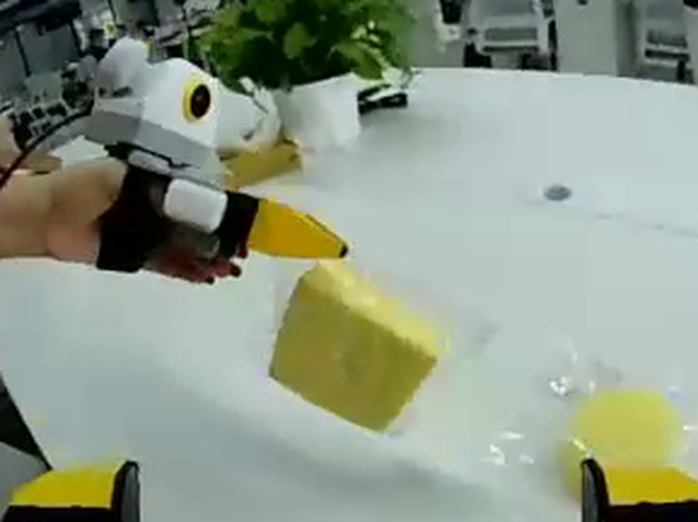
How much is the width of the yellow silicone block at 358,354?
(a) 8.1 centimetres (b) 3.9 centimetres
(a)
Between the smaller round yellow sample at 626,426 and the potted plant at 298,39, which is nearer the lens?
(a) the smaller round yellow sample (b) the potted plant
(a)
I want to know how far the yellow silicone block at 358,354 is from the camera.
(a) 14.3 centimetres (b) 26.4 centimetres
(b)
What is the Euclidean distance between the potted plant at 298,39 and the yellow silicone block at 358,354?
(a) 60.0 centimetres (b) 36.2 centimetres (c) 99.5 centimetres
(a)
